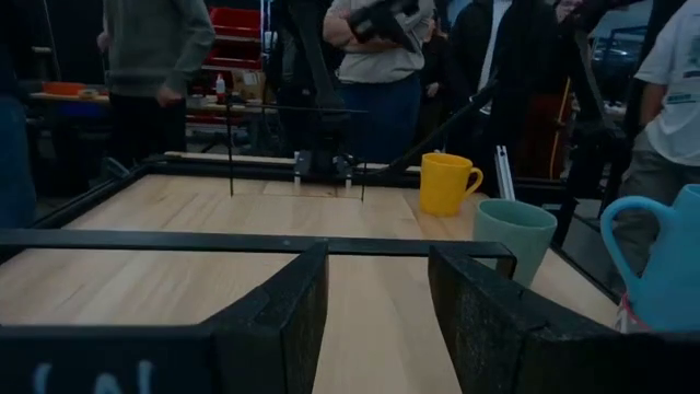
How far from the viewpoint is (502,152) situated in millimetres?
757

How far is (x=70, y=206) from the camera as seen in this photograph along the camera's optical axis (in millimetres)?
521

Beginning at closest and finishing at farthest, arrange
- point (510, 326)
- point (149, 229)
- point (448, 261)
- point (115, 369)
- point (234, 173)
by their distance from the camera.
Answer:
1. point (115, 369)
2. point (510, 326)
3. point (448, 261)
4. point (149, 229)
5. point (234, 173)

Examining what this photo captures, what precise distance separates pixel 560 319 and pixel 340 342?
0.964 feet

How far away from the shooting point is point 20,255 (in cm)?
41.5

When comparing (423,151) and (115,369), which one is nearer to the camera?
(115,369)

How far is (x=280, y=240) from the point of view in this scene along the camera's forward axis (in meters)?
0.131

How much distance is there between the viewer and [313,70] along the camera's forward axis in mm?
708

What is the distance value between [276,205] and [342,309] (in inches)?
11.80

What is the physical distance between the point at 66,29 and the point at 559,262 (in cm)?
273.3

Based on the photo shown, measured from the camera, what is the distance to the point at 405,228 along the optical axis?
1.906ft

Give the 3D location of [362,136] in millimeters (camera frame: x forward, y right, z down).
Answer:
(1099, 31, -200)

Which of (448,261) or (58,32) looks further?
(58,32)

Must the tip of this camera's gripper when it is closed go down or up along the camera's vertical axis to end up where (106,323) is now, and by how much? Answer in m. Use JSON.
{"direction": "down", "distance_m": 0.095}

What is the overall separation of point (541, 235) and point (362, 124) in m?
0.776

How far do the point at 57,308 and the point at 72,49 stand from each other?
8.024 feet

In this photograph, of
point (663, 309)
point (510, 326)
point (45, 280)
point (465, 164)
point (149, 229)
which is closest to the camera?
point (510, 326)

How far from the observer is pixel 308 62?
709 mm

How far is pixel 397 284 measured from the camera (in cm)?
42.8

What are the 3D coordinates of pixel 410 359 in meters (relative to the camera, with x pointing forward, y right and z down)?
(0.318, 0.052, 0.143)

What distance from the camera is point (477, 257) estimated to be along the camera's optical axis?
13.6cm

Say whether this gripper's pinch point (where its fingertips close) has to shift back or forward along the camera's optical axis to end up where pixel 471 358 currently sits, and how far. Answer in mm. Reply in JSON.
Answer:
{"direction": "back", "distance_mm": 31}

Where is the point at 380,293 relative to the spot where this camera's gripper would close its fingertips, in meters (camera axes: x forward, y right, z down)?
(0.296, 0.021, 0.087)

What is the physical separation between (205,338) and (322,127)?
68.6 cm

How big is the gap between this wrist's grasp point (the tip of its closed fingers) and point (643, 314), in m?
0.232

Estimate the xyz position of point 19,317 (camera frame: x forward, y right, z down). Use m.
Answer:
(0.324, -0.307, 0.108)

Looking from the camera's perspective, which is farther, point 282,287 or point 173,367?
point 282,287
